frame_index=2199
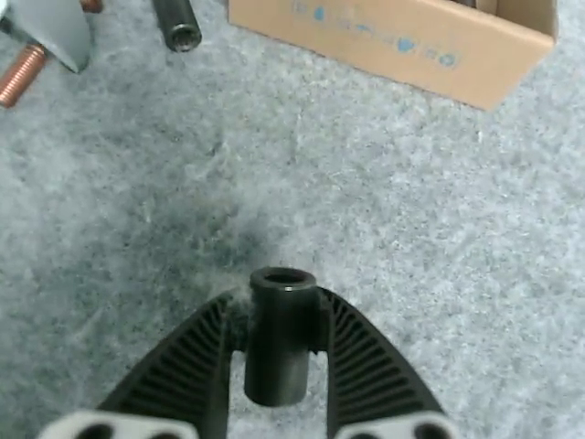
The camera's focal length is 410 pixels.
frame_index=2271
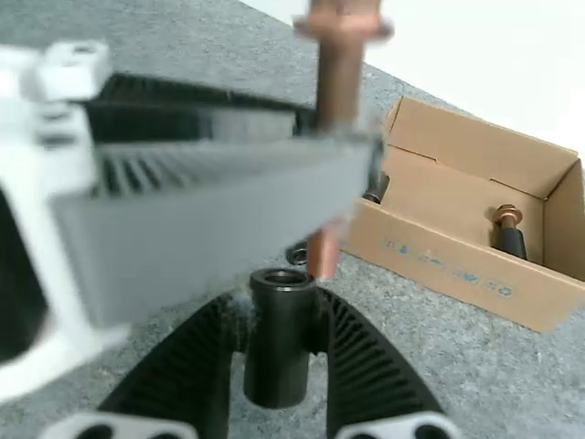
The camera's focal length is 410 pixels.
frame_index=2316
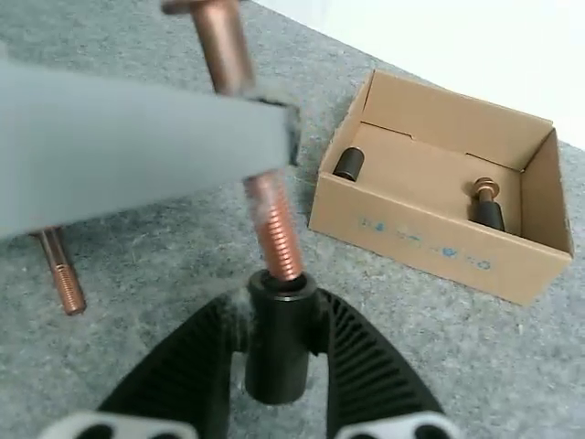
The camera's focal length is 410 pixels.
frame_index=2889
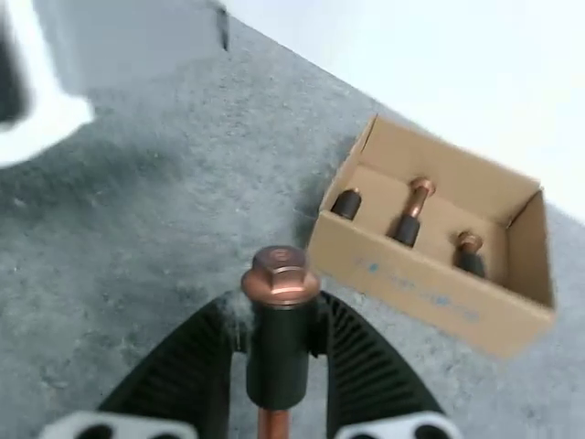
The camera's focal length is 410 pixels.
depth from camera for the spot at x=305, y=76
51.0 cm

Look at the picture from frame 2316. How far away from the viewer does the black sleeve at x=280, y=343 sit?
11.4 cm

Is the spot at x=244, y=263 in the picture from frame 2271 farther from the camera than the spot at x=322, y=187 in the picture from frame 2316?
no

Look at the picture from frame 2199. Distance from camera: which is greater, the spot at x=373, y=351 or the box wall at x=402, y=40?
the box wall at x=402, y=40

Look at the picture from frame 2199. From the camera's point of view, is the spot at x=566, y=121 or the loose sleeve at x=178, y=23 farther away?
the spot at x=566, y=121

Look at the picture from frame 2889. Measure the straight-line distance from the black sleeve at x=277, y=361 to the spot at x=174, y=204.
21.4 cm

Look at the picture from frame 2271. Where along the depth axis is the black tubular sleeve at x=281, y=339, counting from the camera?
11.4 cm

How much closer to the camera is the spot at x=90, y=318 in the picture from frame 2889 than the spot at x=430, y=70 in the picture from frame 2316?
23.8 cm

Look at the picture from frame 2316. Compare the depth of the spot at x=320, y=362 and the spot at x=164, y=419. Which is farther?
the spot at x=320, y=362

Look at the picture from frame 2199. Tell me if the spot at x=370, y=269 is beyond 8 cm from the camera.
yes

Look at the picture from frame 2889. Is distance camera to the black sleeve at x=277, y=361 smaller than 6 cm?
no

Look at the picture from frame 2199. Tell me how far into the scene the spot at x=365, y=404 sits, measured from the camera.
8.2 cm

